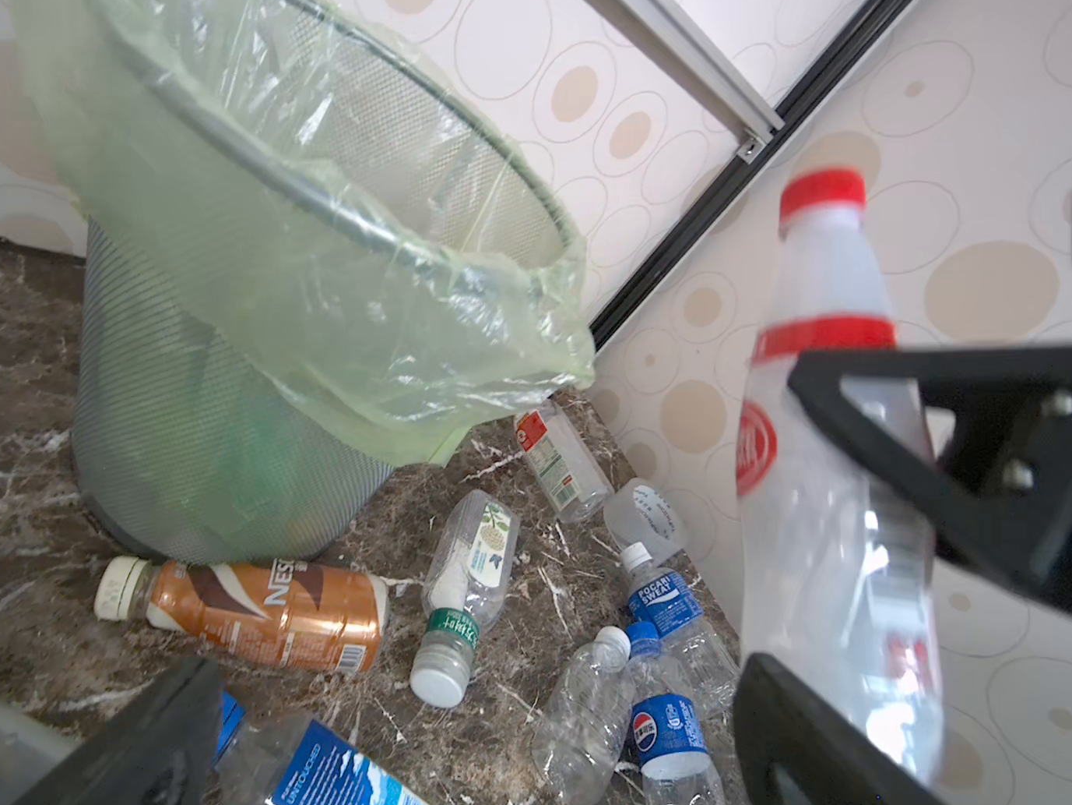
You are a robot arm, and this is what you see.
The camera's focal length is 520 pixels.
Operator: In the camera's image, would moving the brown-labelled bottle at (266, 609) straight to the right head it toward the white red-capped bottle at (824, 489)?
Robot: Yes.
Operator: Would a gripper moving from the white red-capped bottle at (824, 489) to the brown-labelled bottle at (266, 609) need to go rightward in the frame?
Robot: No.
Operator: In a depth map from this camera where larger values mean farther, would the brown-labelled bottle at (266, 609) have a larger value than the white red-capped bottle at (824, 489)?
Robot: Yes.
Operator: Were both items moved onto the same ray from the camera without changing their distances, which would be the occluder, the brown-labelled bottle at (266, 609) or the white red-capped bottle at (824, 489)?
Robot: The white red-capped bottle.
